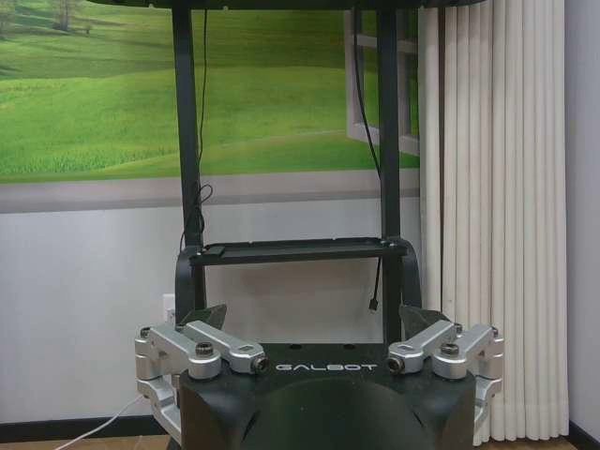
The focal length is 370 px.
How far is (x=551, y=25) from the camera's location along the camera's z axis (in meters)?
0.92

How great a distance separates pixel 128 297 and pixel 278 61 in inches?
31.97

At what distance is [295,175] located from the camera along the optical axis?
3.497 feet

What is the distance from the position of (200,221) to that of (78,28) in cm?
65.2

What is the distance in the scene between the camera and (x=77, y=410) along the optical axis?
1.10m

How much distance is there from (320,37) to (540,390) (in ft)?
3.77

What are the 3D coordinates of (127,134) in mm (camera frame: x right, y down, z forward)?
(-476, -266, 1037)

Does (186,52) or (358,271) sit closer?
(186,52)

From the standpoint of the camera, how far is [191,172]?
0.91 meters

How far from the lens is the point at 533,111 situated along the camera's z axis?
0.94 meters

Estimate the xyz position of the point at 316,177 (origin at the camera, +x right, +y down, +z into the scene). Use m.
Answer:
(0.061, -0.146, 1.069)

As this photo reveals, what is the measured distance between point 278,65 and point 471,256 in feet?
2.44

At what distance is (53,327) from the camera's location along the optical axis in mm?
1078

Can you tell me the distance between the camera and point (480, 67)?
93.0cm

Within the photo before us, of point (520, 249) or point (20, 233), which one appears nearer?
point (520, 249)

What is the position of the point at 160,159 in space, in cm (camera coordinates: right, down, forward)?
(-38.5, -19.5, 104.7)

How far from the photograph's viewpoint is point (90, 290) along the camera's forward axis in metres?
1.07

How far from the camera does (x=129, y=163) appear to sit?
1044mm

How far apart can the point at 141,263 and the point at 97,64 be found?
575mm

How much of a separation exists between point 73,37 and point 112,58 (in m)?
0.12

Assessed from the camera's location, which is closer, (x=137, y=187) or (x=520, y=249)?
(x=520, y=249)
